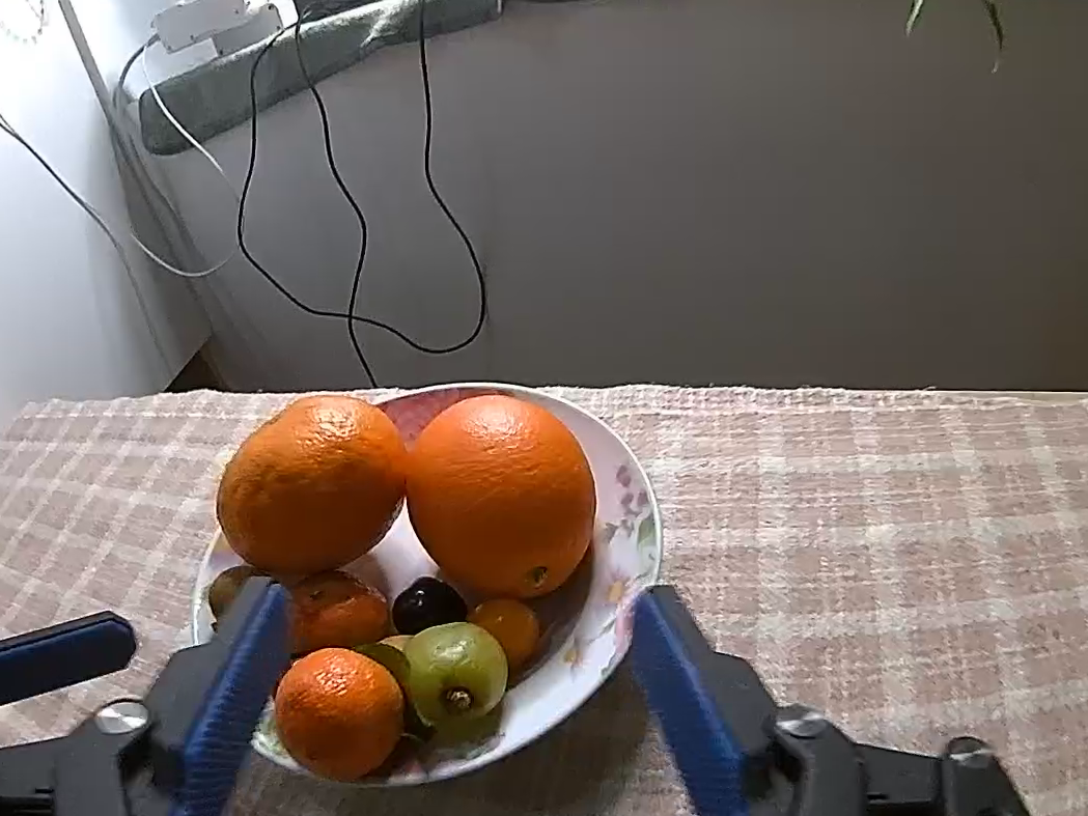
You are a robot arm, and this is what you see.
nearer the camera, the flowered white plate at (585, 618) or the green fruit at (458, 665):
the green fruit
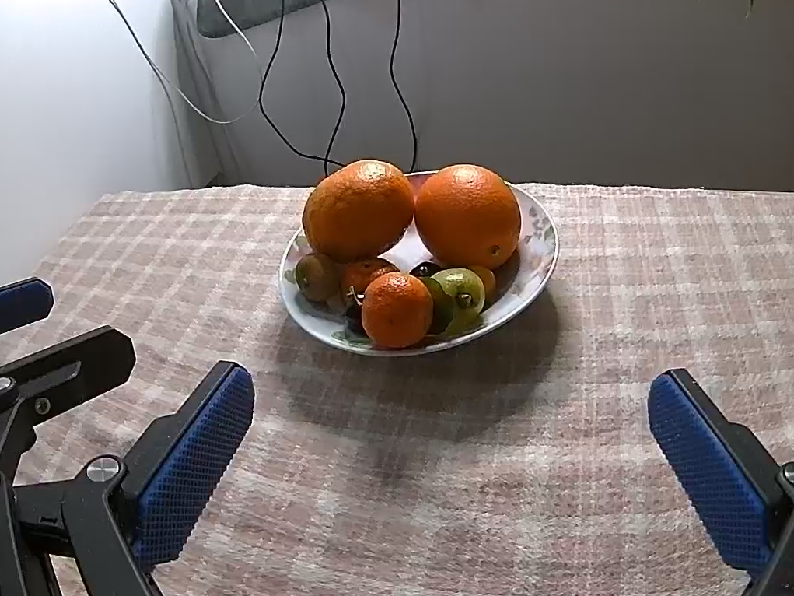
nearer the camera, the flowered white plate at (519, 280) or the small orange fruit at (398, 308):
the small orange fruit
